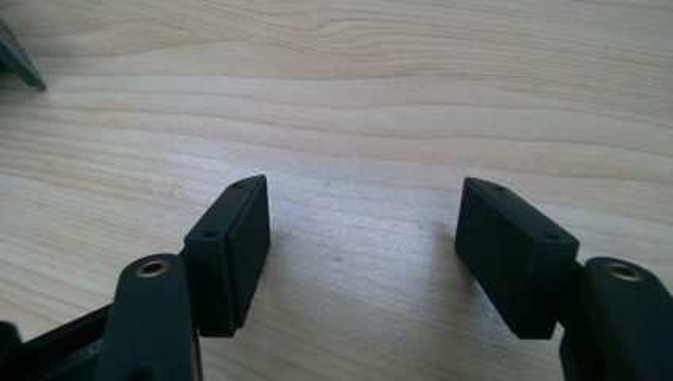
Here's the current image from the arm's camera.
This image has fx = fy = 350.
Q: Which is the far one, the spot at pixel [142, 57] or the spot at pixel [176, 194]?
A: The spot at pixel [142, 57]
Q: distance from camera to the spot at pixel [386, 162], in inches? No need to be exact. Say it as you would aloud.
A: Five inches
Q: I'd like the distance from the camera to the spot at pixel [596, 127]. Report lengths in inches. No need to be exact. Say it as you would aloud.
A: Five inches
Q: For my depth test, please say which of the spot at pixel [545, 304] and the spot at pixel [151, 154] is the farther object.
A: The spot at pixel [151, 154]
Q: Let me know the depth of the spot at pixel [272, 213]. Report lengths in inches. No need to be exact. Say it as you would aloud.
A: Four inches
Q: Please compute the straight-line distance between the spot at pixel [596, 127] and the spot at pixel [176, 194]. Report lengths in inches. No need to be exact. Say it as you would aloud.
A: Six inches
Q: Between the spot at pixel [545, 304] and the spot at pixel [142, 57], what's the distance, in inches? No need to be exact. Say it as you would aloud.
A: Seven inches
